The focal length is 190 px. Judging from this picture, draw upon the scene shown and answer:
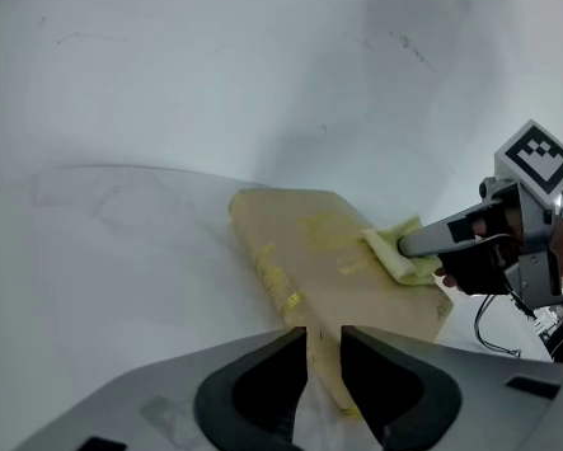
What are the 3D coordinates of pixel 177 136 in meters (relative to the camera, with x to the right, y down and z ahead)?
(-0.155, -0.129, 0.260)

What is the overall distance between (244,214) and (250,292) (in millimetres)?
75

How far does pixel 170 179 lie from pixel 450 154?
53.5cm

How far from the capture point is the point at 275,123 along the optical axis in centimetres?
26.8

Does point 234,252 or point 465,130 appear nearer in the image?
point 234,252

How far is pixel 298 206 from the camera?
0.705 ft

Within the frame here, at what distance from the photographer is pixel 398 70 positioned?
0.219 m

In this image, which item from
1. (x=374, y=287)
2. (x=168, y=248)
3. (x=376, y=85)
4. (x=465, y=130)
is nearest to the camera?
(x=374, y=287)

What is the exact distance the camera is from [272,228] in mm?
173

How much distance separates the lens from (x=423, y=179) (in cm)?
34.9

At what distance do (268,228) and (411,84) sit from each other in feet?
1.077

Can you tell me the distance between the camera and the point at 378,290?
141mm

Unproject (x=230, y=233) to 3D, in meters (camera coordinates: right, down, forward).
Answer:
(-0.056, 0.008, 0.212)

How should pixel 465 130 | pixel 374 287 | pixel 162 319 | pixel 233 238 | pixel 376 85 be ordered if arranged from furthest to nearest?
1. pixel 465 130
2. pixel 376 85
3. pixel 233 238
4. pixel 374 287
5. pixel 162 319

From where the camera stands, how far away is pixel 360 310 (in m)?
0.122

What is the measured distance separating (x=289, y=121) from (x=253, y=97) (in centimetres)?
6.1

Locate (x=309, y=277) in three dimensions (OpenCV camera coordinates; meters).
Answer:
(0.020, 0.039, 0.138)

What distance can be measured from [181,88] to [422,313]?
1.245ft

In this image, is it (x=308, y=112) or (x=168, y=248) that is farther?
(x=308, y=112)

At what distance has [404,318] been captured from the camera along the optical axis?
122 mm

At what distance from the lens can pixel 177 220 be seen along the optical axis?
7.93 inches

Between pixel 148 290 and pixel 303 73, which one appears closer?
pixel 148 290

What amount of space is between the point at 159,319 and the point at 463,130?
0.566 m
